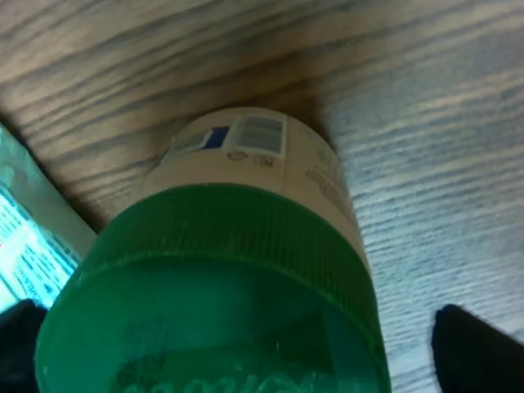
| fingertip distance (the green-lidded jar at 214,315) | 29 mm |
